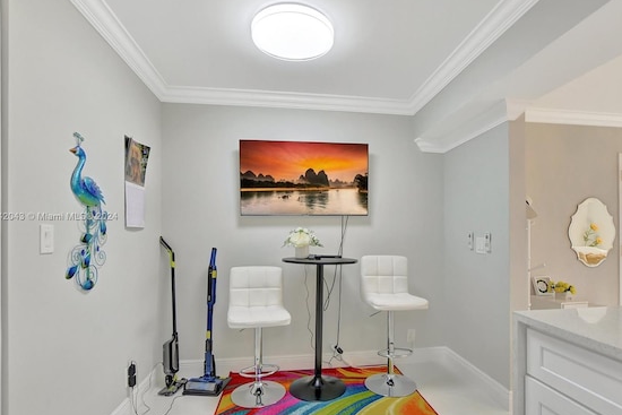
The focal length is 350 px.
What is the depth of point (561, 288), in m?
3.31
